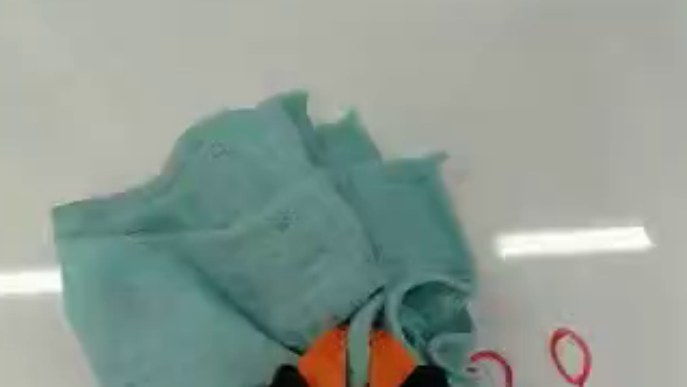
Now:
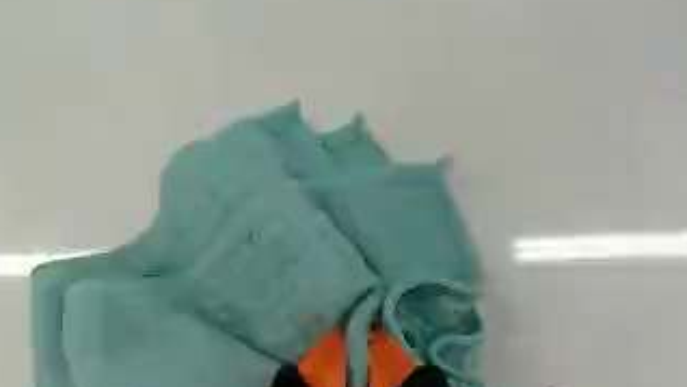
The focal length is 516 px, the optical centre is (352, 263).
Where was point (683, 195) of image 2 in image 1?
[611, 199]
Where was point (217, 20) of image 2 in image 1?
[145, 42]
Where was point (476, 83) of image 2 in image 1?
[406, 95]
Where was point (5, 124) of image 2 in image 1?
out of view
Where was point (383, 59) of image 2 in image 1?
[313, 75]
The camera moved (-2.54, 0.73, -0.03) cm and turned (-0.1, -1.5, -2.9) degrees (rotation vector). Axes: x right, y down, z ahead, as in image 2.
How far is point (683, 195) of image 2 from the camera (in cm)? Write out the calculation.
Same point in image 1: (611, 199)
Lens distortion: small
Corrected for the turn = (611, 199) rotated by (0.1, 1.5, 2.9) degrees = (631, 211)
Disparity in x = 631 − 683 = -52 px
Pixels from centre = 631 − 352 = 279 px
Depth = (focal length × move right − pixels from centre × move ahead) ÷ disparity = (516 × (-2.54) − 279 × (-0.03)) ÷ (-52) = (-1310.64 − (-8.37)) ÷ (-52) = -1302.27 ÷ (-52) = 25.0 cm
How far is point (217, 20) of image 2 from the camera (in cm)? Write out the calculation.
Same point in image 1: (145, 42)
Lens distortion: small
Corrected for the turn = (145, 42) rotated by (0.1, 1.5, 2.9) degrees = (172, 33)
Disparity in x = 172 − 217 = -45 px
Pixels from centre = 172 − 352 = -180 px
Depth = (focal length × move right − pixels from centre × move ahead) ÷ disparity = (516 × (-2.54) − (-180) × (-0.03)) ÷ (-45) = (-1310.64 − 5.4) ÷ (-45) = -1316.04 ÷ (-45) = 29.2 cm
